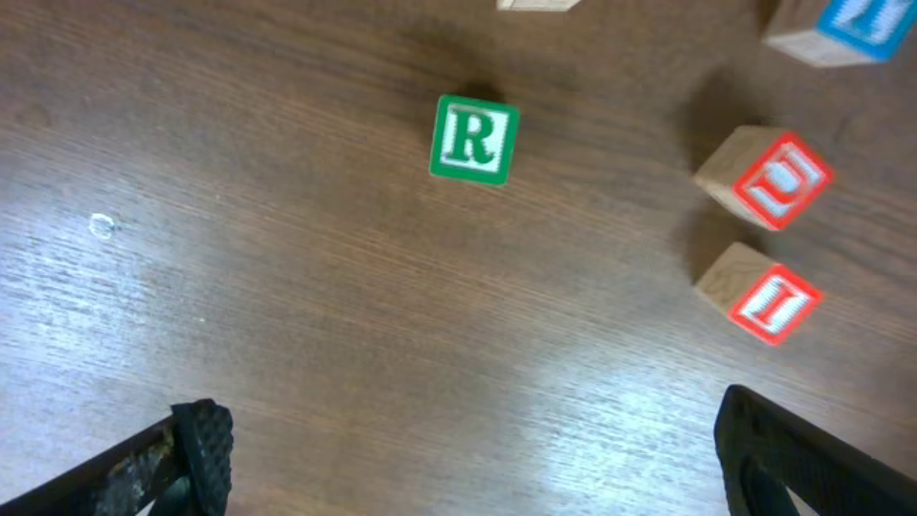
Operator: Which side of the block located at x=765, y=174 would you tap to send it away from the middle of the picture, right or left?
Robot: Left.
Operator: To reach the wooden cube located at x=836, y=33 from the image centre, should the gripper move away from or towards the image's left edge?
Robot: Away from.
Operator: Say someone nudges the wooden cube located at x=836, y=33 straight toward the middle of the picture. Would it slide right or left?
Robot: Left.
